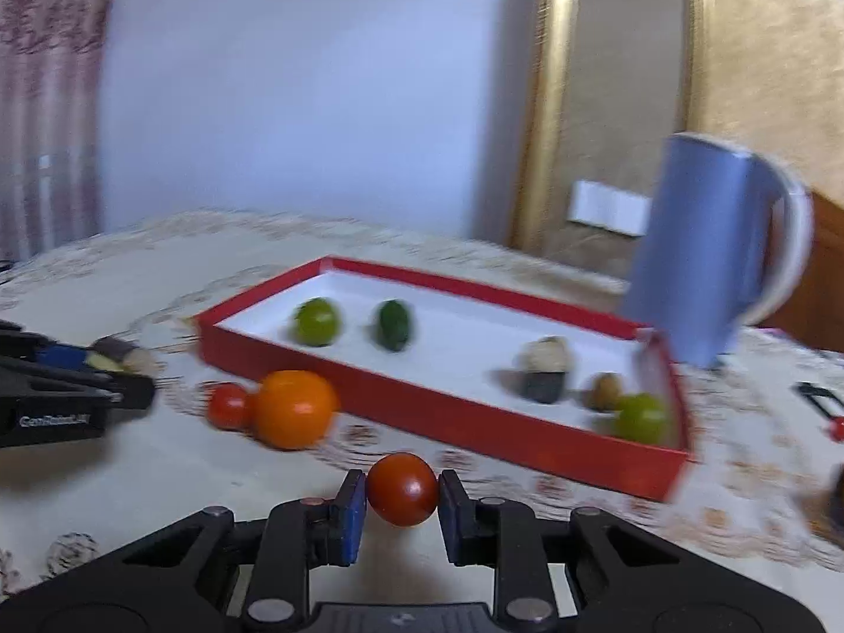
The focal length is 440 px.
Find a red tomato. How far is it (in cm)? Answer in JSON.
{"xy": [400, 481], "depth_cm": 12.7}
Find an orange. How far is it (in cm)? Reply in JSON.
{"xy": [296, 404], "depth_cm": 21.1}
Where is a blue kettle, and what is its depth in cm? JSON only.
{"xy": [698, 285], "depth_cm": 35.0}
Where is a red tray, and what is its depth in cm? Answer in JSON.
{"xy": [436, 404], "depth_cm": 22.5}
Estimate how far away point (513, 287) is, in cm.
51.2
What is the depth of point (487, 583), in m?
0.161
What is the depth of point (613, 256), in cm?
88.0
